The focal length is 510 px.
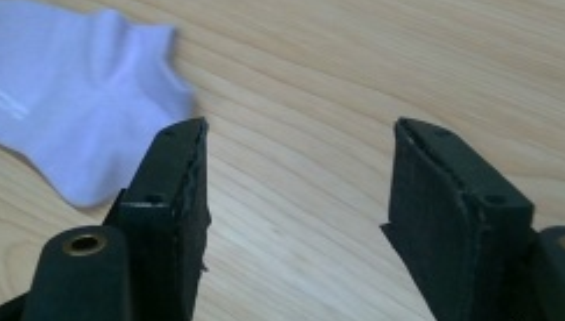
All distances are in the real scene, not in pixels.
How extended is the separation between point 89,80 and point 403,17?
0.480 feet

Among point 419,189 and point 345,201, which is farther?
point 345,201

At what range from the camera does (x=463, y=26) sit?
21.8 centimetres

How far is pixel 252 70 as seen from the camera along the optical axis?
0.735 ft

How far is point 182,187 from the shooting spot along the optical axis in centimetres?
7.9

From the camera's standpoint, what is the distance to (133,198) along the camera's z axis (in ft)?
0.242

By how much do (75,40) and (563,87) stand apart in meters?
0.220

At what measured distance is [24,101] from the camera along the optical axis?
9.15 inches

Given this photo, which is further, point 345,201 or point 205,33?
point 205,33

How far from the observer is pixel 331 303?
0.169 meters

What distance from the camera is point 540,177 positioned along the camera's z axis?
179mm

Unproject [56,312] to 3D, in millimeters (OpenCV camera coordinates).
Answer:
(-25, 17, 57)

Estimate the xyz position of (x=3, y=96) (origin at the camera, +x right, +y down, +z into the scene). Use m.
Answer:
(-0.135, -0.031, 0.235)

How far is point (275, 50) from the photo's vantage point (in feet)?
0.749

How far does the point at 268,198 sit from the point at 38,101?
0.124m

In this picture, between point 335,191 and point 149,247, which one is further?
point 335,191

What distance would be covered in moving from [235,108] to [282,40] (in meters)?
0.041

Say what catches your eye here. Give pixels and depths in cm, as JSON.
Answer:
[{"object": "sock", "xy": [45, 84], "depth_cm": 23.6}]
